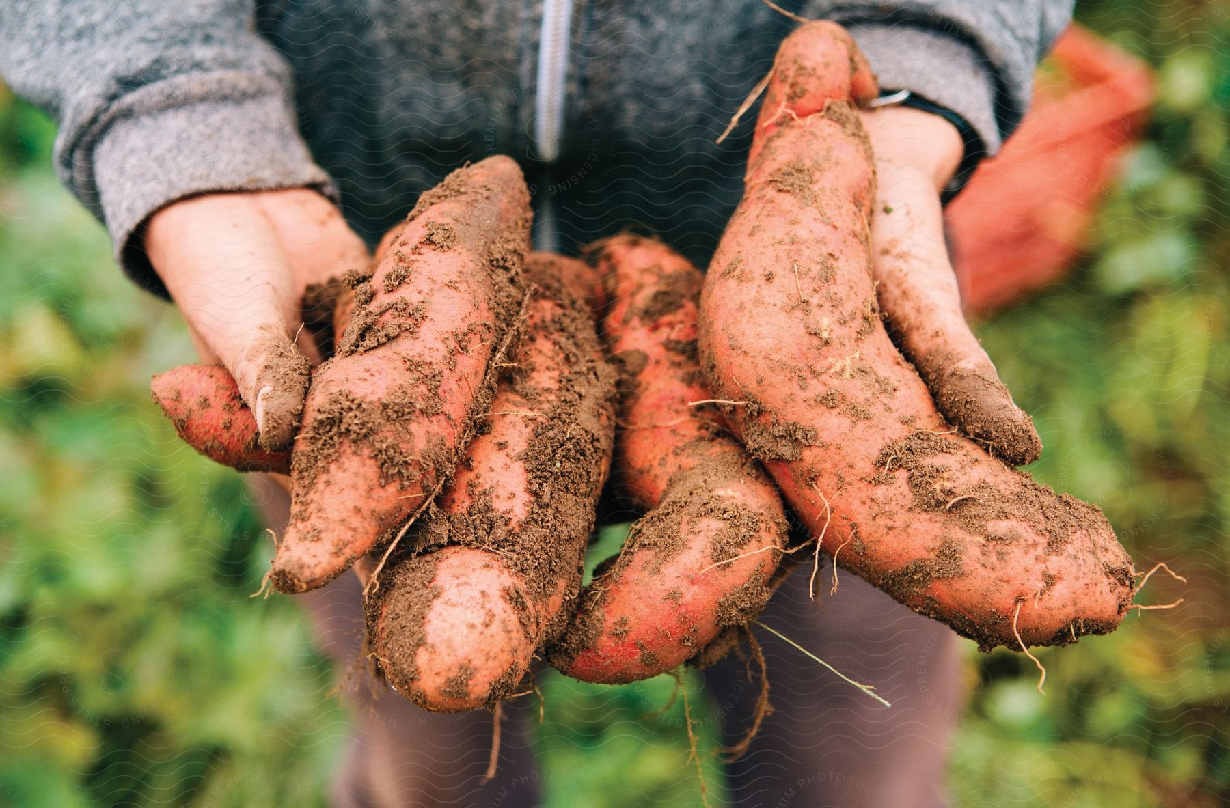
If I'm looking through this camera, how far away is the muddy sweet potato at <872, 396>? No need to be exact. 16 inches
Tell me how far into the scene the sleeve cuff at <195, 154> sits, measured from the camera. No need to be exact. 18 inches
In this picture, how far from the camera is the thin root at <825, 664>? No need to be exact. 20 inches
